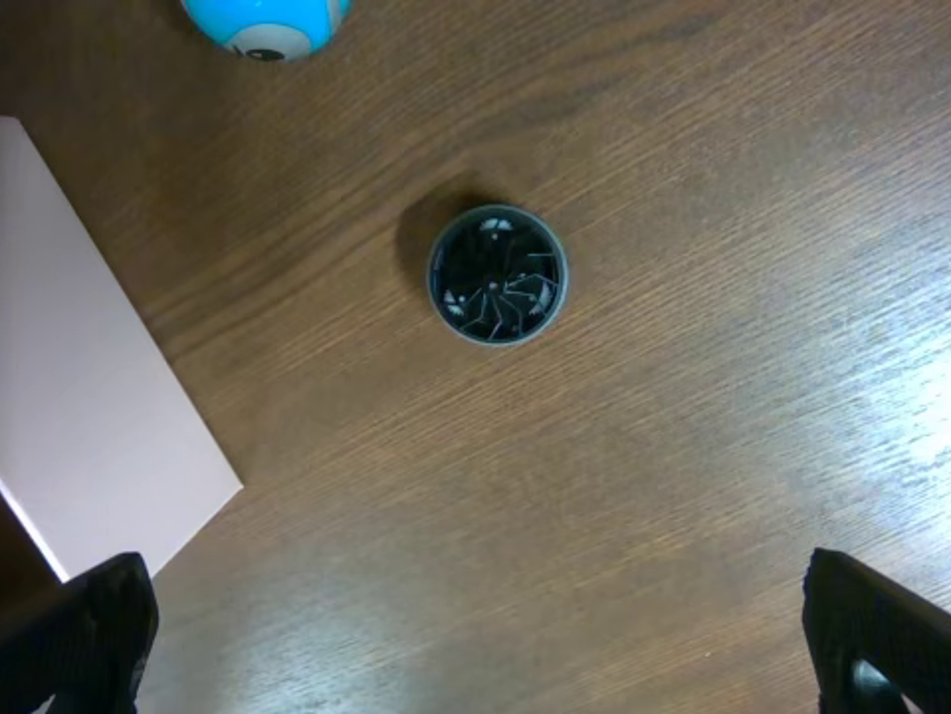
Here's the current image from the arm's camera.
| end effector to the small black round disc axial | 15.7 centimetres. |
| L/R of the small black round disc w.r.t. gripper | Right. |
